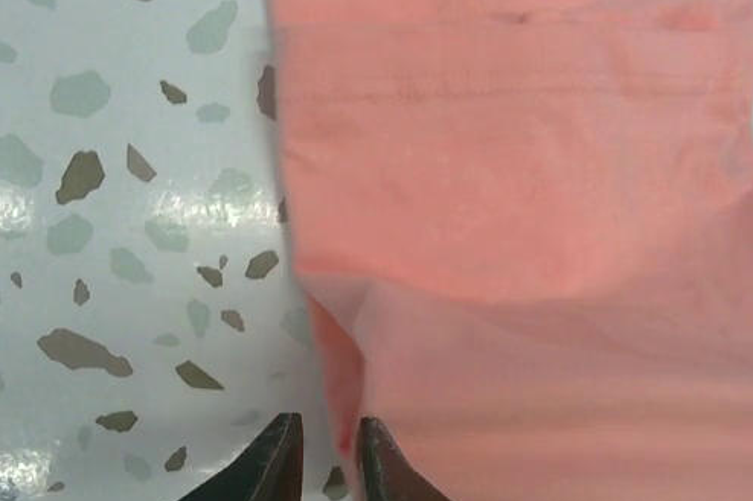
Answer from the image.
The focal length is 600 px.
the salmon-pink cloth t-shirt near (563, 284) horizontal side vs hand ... Right.
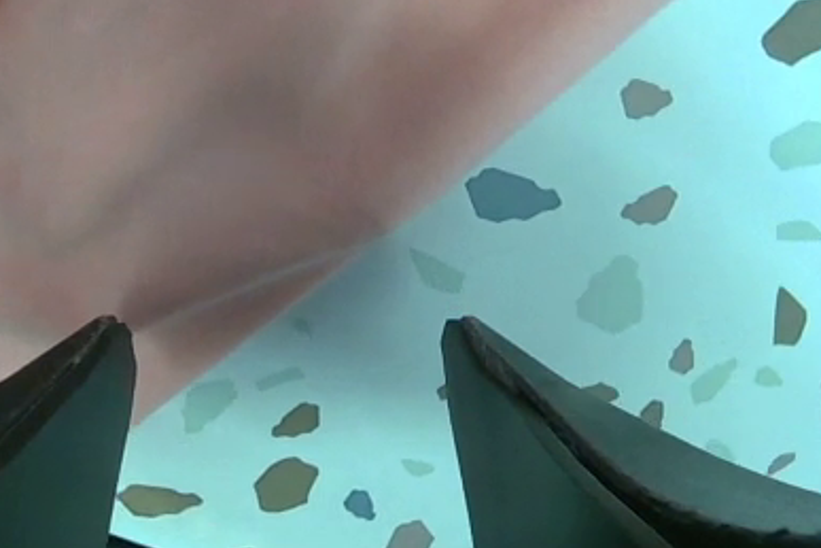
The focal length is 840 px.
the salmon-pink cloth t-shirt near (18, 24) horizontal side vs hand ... Left.
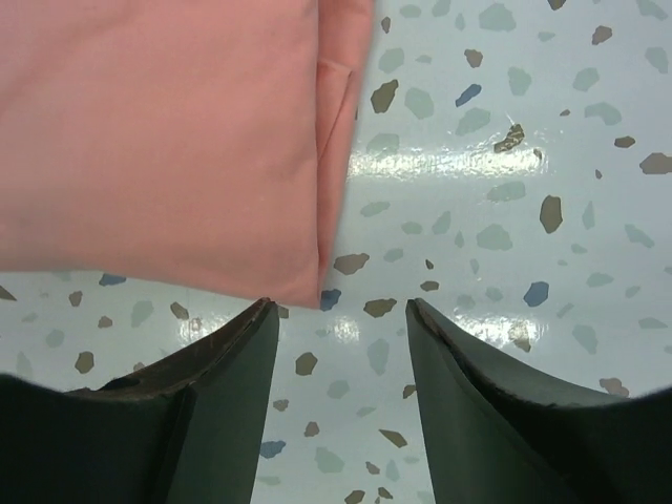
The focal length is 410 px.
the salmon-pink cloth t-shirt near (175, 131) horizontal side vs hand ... Left.
